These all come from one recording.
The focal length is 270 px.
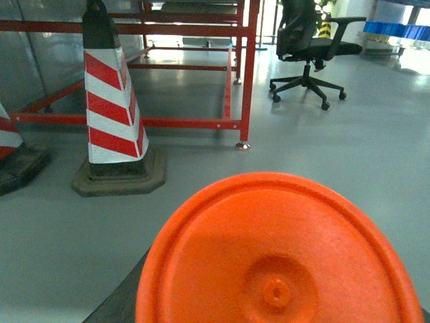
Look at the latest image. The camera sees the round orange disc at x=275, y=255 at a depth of 7.3 centimetres.
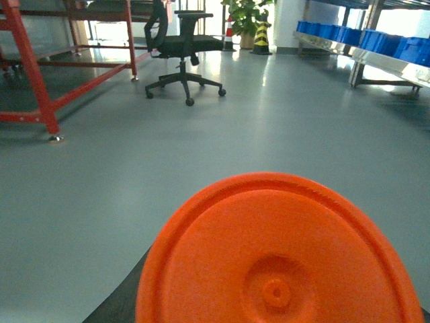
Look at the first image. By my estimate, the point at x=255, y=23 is 109.6 centimetres from the camera.
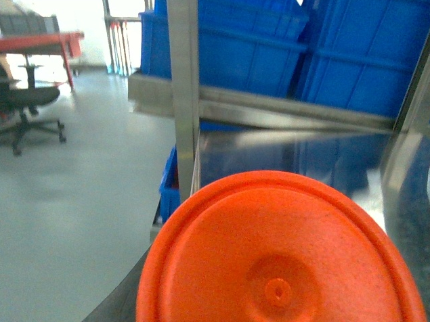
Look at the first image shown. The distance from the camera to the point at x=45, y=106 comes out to 159.3 centimetres.
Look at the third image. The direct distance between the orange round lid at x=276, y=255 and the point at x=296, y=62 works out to 81.6 centimetres.
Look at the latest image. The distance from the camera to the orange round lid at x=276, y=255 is 7.7 centimetres.
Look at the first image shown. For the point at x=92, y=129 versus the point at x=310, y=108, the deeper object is the point at x=310, y=108.
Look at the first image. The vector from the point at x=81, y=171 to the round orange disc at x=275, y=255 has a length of 123.4 centimetres.
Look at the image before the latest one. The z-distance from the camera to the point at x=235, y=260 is 8.4 centimetres.
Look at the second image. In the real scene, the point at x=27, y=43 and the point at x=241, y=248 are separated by 155.5 centimetres, point to point.
